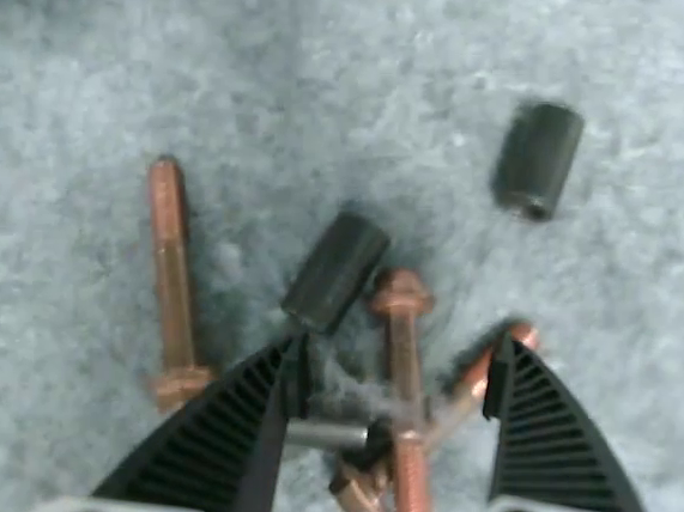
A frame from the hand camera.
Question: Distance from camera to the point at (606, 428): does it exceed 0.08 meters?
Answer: yes

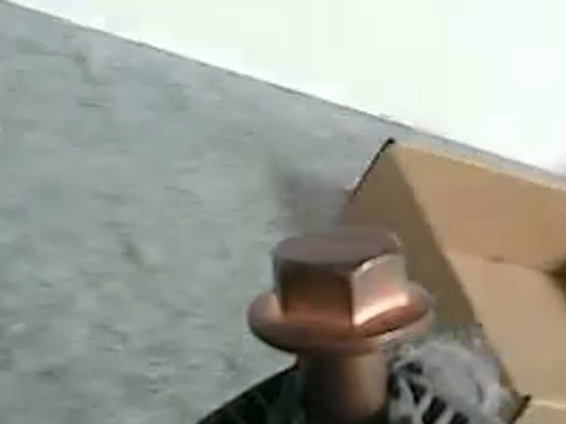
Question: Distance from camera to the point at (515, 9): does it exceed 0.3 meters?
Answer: yes

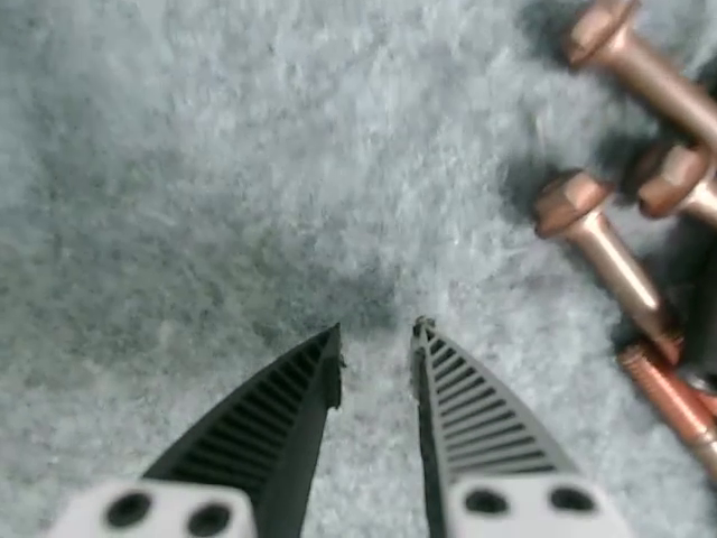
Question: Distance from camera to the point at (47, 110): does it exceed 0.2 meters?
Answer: no

